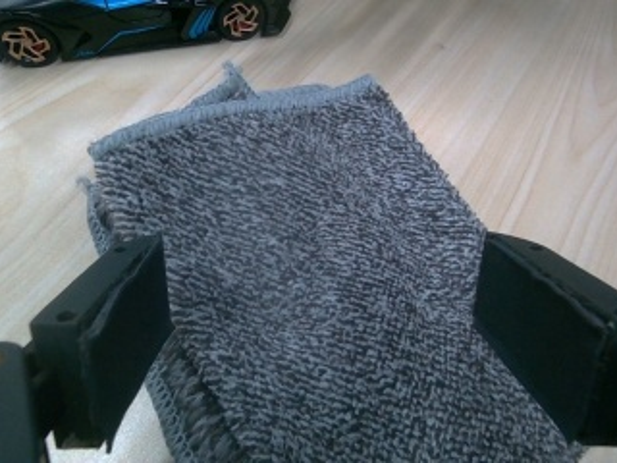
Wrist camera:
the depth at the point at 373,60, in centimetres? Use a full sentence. The point at 373,60 appears at a camera distance of 20.5 cm.
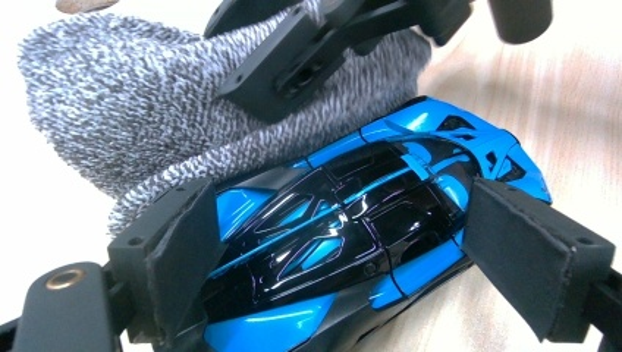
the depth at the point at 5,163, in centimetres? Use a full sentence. The point at 5,163 appears at a camera distance of 14.8 cm.
